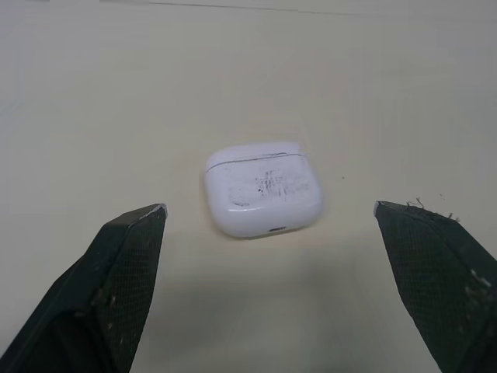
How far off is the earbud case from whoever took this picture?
0.123 m
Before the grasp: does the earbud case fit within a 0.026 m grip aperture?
No
